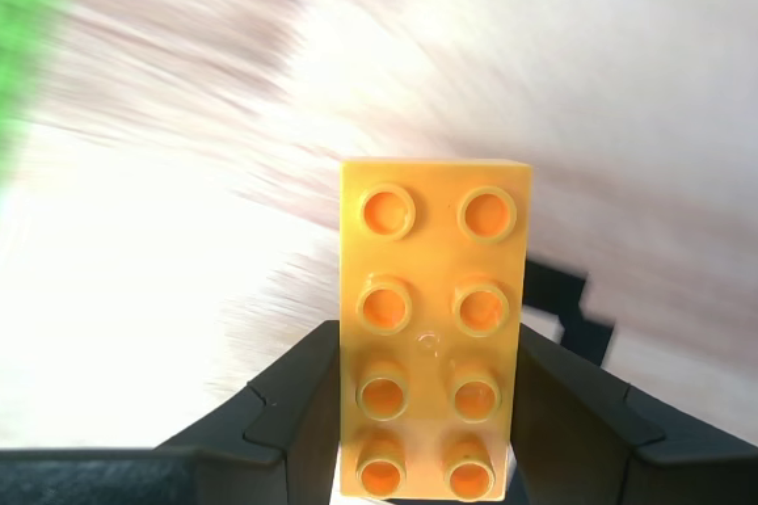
Question: The yellow brick width?
[a] 16.0 cm
[b] 5.5 cm
[c] 9.4 cm
[d] 3.3 cm
Answer: d

Question: The yellow brick is how far from the camera?
[a] 4.1 cm
[b] 14.3 cm
[c] 6.2 cm
[d] 9.4 cm
Answer: d

